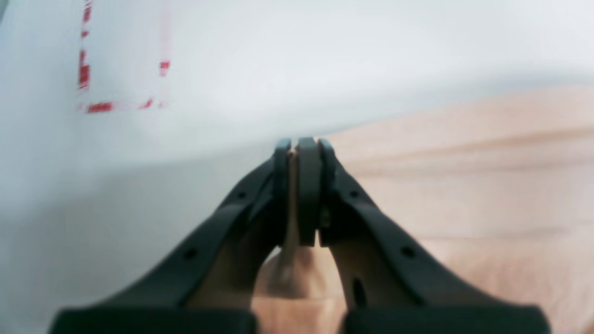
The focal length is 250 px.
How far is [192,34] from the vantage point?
239 millimetres

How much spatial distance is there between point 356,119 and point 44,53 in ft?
1.089

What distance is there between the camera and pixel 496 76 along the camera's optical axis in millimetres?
201

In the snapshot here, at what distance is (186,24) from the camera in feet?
0.791

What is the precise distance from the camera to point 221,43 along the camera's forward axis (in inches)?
9.26

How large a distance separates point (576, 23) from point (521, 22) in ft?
0.139

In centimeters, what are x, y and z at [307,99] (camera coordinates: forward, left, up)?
(21.8, -0.5, 6.1)

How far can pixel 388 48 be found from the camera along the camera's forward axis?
8.56 inches

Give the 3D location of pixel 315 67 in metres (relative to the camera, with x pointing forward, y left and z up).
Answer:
(0.222, -0.012, 0.091)

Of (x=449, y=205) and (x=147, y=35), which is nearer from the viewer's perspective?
(x=449, y=205)

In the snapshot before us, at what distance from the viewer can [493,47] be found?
8.10 inches

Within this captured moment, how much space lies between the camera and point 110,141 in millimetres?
234

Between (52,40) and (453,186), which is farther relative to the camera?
(52,40)

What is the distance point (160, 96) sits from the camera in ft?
0.768

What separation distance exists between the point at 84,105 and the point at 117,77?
4.3 cm

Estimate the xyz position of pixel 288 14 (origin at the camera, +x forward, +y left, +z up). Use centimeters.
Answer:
(23.2, 1.2, 14.4)

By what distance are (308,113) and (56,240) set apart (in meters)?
0.252

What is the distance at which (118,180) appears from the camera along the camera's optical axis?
0.225m

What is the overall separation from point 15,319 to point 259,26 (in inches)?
13.41

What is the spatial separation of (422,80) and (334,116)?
0.078m
